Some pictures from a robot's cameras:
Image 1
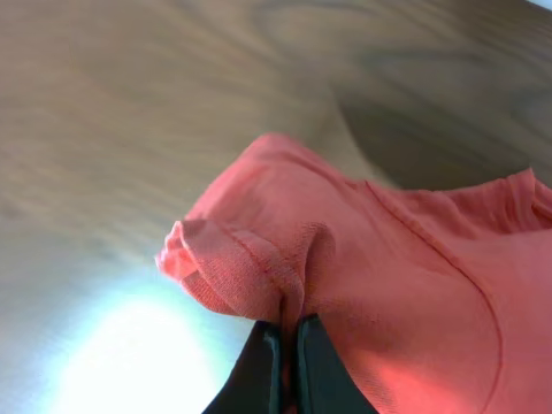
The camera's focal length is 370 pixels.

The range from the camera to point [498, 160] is 31.9 cm.
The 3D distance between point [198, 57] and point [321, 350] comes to 30.7 cm.
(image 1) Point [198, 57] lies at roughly 32.6 cm from the camera.
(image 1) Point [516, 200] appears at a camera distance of 29.6 cm.
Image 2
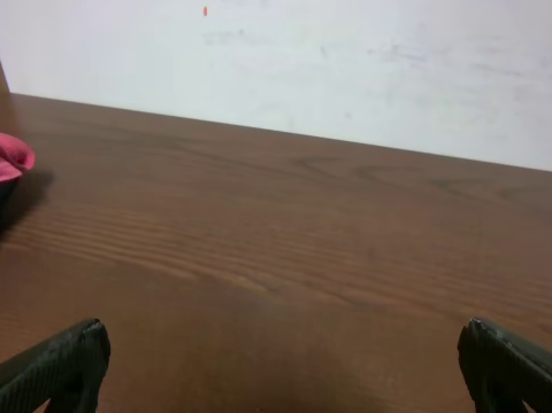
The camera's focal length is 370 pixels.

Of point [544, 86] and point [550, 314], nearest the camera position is point [550, 314].
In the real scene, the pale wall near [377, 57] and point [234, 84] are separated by 22.3 cm, point to point.
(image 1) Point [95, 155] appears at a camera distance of 32.4 cm.
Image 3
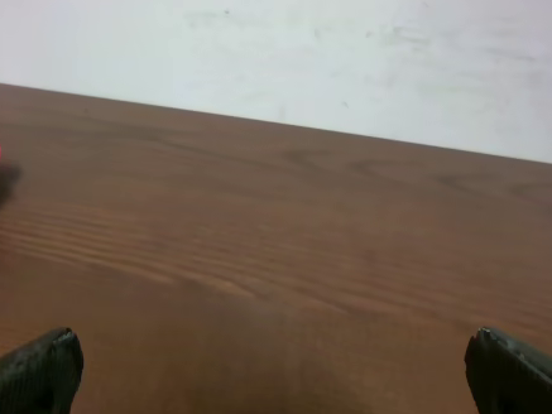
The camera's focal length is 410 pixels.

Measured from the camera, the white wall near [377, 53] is 55.0 cm away.
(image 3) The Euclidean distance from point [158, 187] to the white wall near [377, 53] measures 33.8 cm.
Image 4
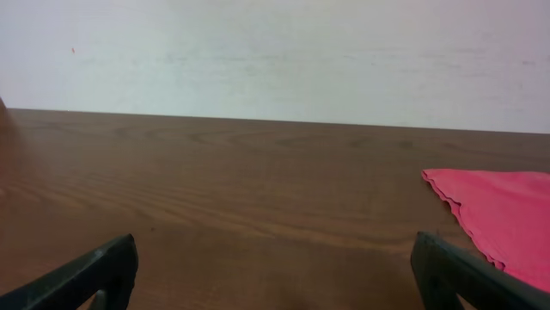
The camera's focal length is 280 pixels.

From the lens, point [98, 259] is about 7.7 cm away.
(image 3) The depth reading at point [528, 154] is 59.5 cm.
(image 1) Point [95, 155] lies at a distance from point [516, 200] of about 35.4 cm.
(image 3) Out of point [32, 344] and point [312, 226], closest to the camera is point [32, 344].
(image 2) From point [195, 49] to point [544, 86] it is 51.8 cm.
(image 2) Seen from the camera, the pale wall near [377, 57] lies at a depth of 53.9 cm.
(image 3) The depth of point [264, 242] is 38.6 cm.
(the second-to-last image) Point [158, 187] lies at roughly 44.6 cm from the camera.
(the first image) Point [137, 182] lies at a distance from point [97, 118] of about 6.6 cm.
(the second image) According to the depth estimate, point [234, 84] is 59.4 cm from the camera.
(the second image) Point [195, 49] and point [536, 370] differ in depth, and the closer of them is point [536, 370].
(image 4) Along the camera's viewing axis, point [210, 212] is 38.0 cm out.
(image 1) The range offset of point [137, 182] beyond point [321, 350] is 24.7 cm.
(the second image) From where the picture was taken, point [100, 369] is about 9.3 cm away.
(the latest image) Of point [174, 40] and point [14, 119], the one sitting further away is point [14, 119].
